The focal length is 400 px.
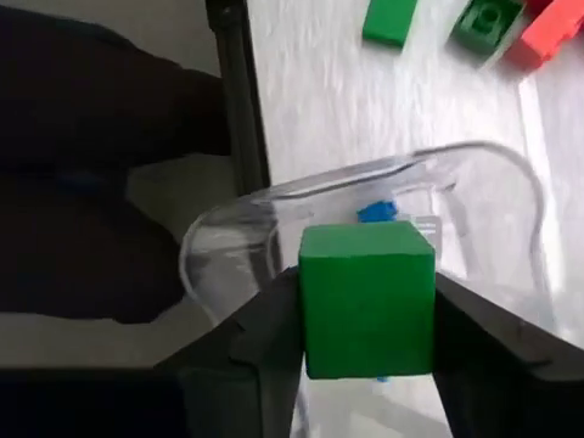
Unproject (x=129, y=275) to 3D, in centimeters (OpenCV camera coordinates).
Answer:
(-24.5, 8.6, 62.4)

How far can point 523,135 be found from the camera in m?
0.255

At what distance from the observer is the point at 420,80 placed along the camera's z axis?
0.268 metres

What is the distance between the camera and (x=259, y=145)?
0.961 feet

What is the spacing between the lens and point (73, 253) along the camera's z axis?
588mm

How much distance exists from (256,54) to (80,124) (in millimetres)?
366

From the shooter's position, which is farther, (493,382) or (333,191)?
(333,191)

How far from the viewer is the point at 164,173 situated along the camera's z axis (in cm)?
112.0

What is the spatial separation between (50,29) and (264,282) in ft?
1.674

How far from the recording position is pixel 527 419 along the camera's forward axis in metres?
0.058

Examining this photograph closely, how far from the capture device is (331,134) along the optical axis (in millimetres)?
282

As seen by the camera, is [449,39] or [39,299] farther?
[39,299]

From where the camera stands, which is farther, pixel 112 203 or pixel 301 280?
pixel 112 203

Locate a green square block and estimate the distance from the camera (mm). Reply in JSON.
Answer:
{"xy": [368, 298], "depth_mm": 86}

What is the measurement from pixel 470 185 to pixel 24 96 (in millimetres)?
549

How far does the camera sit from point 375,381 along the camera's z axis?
28.5 centimetres

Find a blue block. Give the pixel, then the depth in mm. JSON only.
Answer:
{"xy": [375, 212], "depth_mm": 246}

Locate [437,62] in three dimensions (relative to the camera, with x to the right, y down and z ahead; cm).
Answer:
(10.1, -10.9, 26.5)

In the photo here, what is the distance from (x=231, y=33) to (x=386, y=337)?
0.268 meters
